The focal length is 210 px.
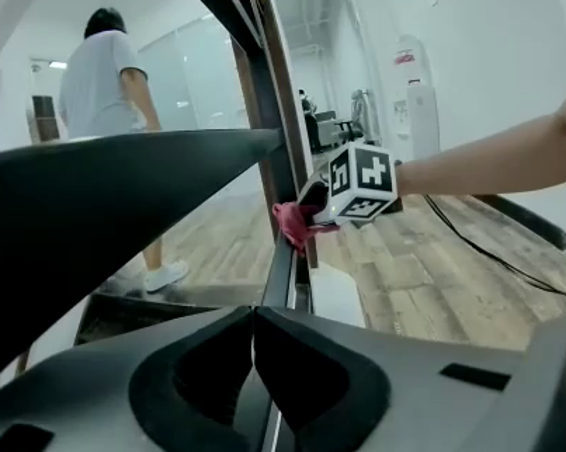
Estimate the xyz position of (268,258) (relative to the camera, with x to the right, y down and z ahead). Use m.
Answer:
(-0.075, 0.183, 1.176)

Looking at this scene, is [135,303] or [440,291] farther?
[135,303]

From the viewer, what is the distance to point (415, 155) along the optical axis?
171.1 centimetres

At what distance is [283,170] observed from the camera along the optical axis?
423 mm

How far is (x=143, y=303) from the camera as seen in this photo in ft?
3.232

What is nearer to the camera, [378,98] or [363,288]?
[363,288]

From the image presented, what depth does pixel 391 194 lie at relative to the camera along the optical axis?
0.813 ft

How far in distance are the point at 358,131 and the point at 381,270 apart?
11.957ft

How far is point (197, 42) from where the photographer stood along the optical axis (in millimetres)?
2038

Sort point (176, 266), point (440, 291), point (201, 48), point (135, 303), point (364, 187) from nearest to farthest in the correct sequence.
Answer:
point (364, 187), point (440, 291), point (135, 303), point (176, 266), point (201, 48)

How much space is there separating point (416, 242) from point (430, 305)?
18.70 inches

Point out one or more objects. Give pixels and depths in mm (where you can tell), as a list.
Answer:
- cloth [292, 223]: 397 mm
- cable [486, 251]
- thin rail [285, 268]

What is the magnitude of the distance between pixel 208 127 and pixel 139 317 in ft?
7.871

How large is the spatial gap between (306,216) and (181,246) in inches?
56.77

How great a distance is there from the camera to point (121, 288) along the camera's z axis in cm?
106.7

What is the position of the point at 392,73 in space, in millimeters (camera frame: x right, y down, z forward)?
(1072, -1388, 1629)

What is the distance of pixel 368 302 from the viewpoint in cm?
79.9

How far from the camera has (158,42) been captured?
6.624ft
